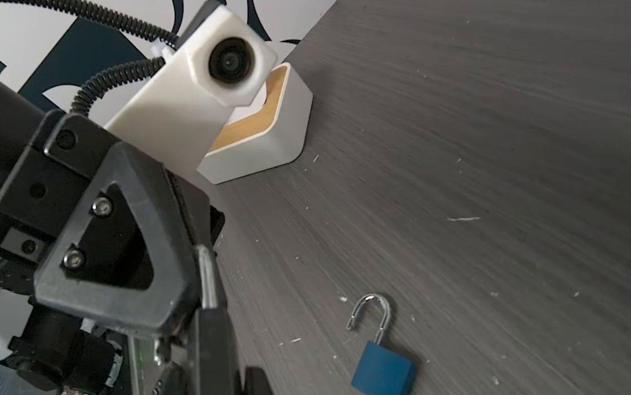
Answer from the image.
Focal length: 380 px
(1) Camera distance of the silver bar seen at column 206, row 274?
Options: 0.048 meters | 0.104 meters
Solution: 0.104 meters
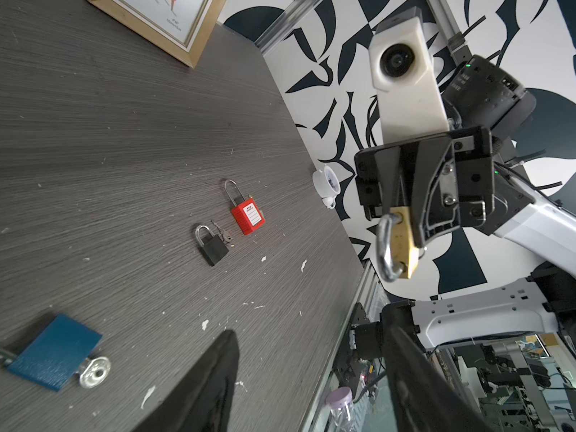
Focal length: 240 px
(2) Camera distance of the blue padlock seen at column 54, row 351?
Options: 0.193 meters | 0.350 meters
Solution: 0.193 meters
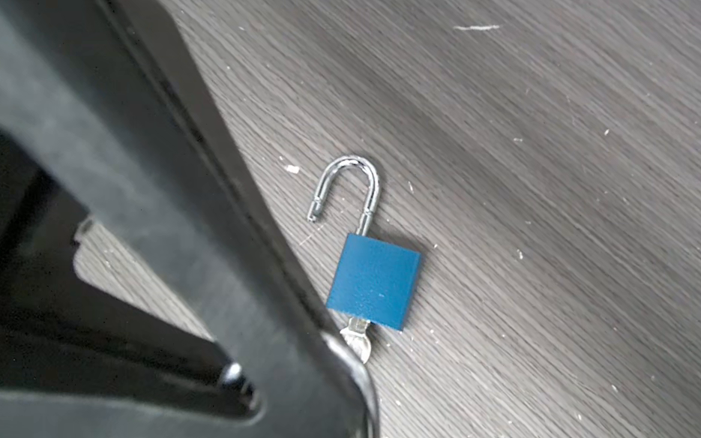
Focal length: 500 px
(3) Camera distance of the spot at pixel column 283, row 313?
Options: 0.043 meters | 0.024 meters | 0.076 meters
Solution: 0.076 meters
